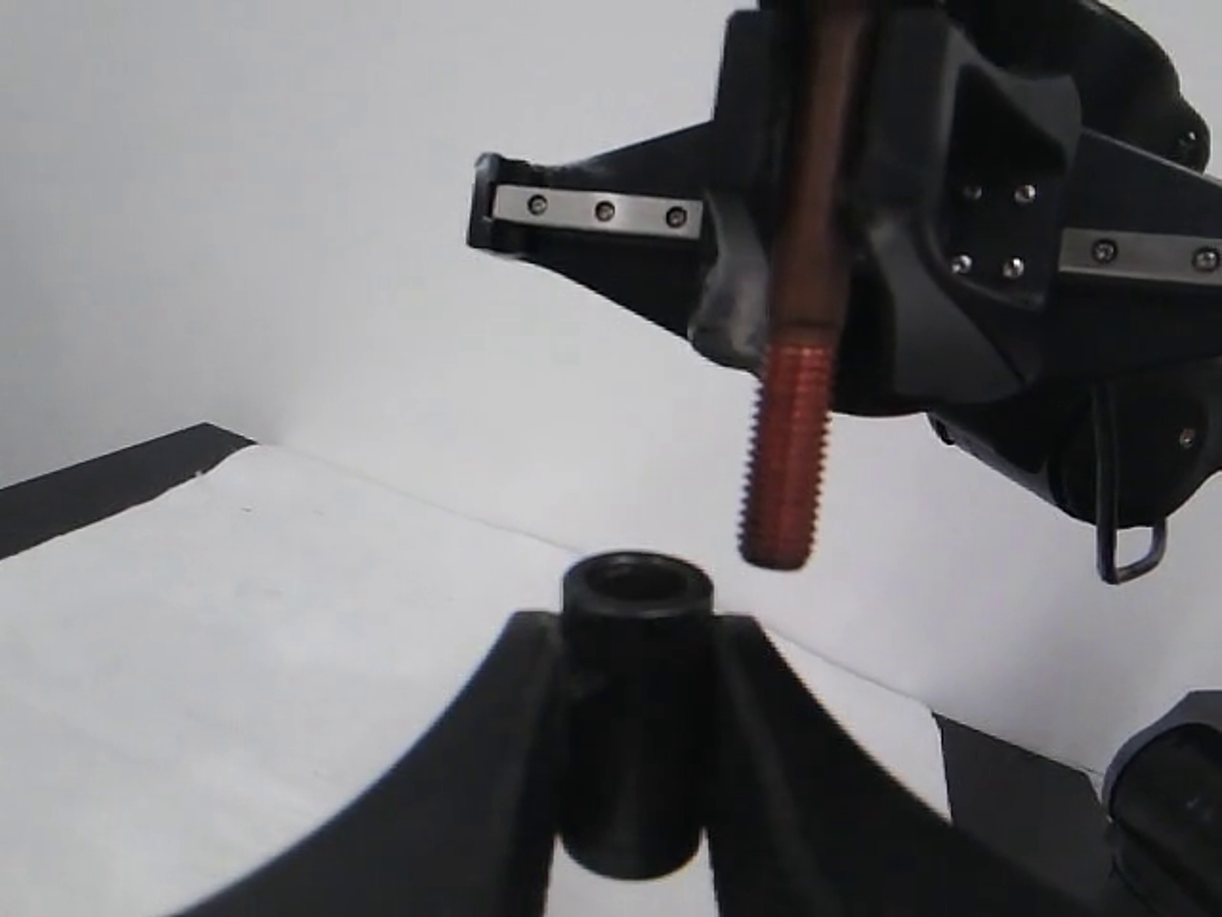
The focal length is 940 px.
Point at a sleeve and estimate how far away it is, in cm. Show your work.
Pixel: (634, 734)
Opposite edges: (636, 879), (639, 553)
Size in the image = √((639 − 636)² + (879 − 553)²) = 326 px
True size ≈ 3.6 cm
Depth = focal length × true size / size in the image = 940 × 3.6 / 326 = 10.4 cm
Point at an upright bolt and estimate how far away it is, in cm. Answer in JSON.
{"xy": [787, 440], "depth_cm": 11.0}
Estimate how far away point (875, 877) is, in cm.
6.5
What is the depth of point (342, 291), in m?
0.752
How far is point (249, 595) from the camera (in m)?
0.599
